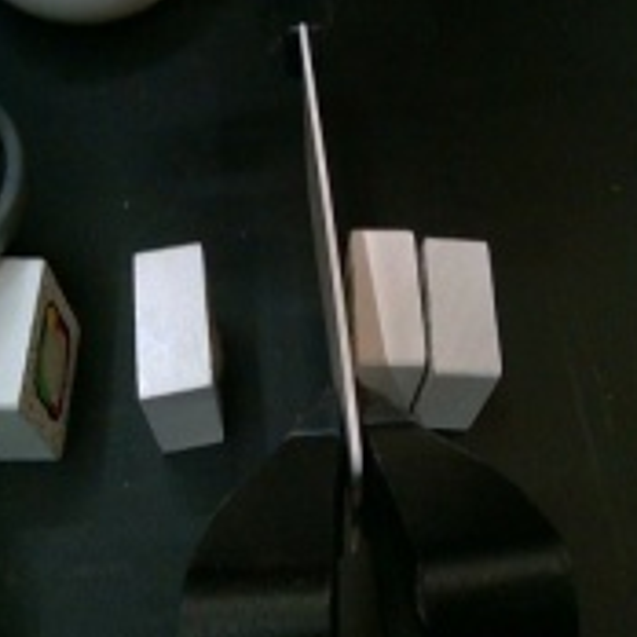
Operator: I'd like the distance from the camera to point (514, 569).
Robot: 0.07 metres
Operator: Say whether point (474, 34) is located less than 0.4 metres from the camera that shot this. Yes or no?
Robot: yes
